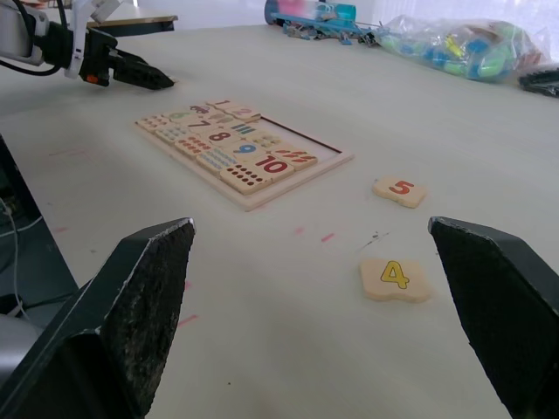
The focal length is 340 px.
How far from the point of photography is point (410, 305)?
0.593 ft

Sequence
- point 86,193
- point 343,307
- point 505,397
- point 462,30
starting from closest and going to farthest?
point 505,397
point 343,307
point 86,193
point 462,30

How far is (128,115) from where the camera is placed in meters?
0.377

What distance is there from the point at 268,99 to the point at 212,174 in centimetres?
19.0

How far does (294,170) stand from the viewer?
0.288 m

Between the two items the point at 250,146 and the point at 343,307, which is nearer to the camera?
the point at 343,307

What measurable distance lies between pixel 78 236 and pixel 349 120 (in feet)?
0.959

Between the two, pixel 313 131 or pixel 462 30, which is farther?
pixel 462 30

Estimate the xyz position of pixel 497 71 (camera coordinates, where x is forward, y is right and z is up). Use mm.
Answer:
(514, 333, 209)

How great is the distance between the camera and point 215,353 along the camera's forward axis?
155mm

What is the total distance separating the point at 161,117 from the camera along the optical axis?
14.31 inches

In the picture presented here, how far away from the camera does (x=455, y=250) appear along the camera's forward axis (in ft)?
0.288

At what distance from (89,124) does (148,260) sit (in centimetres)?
34.9

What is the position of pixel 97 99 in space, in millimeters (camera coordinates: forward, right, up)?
(417, -224, 134)

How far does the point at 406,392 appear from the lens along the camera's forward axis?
0.143 m

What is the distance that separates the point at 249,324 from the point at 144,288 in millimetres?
109

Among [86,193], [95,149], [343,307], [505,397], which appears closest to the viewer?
[505,397]

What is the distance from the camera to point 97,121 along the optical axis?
1.186ft

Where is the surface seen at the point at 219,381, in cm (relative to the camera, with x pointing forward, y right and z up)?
(14.5, -2.5, -7.4)

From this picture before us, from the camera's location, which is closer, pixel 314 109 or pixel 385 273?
pixel 385 273

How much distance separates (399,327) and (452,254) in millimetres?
94

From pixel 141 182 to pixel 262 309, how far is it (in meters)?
0.154

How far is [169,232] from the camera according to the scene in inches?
3.27
